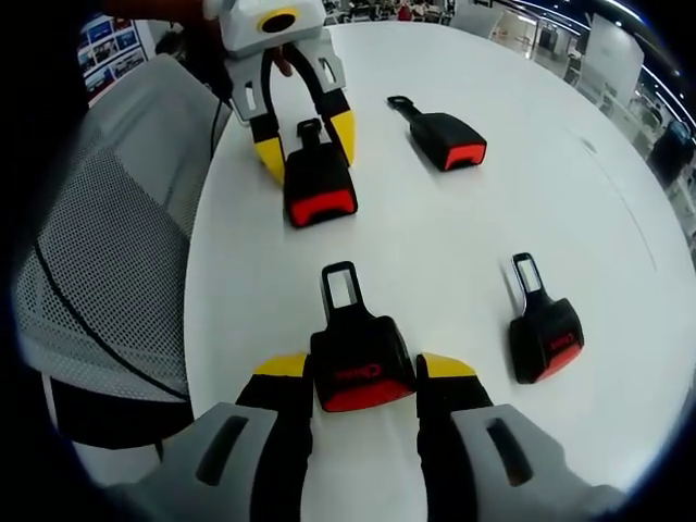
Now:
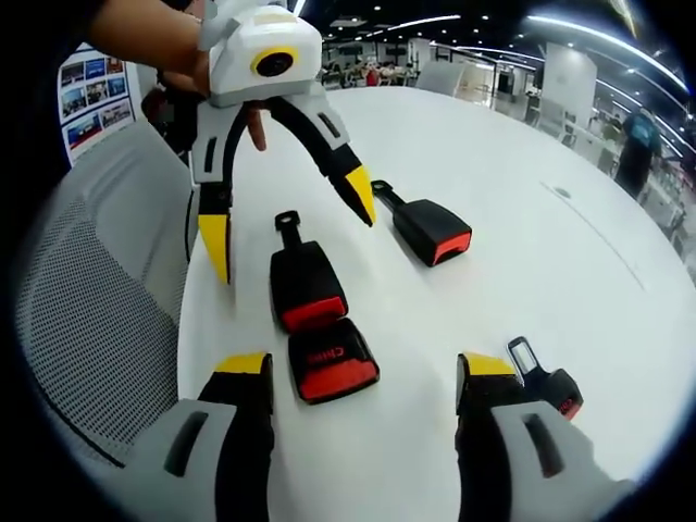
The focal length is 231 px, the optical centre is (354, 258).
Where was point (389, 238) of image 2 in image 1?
[405, 144]
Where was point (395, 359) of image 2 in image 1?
[397, 256]
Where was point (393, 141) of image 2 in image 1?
[419, 68]
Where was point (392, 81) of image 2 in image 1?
[426, 18]
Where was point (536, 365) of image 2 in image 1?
[540, 288]
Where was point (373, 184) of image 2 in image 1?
[393, 99]
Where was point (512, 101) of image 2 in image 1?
[553, 59]
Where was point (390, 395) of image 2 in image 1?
[389, 287]
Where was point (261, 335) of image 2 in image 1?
[270, 226]
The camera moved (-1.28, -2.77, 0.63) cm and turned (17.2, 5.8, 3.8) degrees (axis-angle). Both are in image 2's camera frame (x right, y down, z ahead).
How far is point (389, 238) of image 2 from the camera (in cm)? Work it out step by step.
In image 1: (405, 144)
Lens distortion: too large to triangulate
Estimated depth ~ 22.4 cm
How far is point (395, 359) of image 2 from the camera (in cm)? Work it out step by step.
In image 1: (397, 256)
Lens distortion: too large to triangulate
Estimated depth ~ 14.3 cm
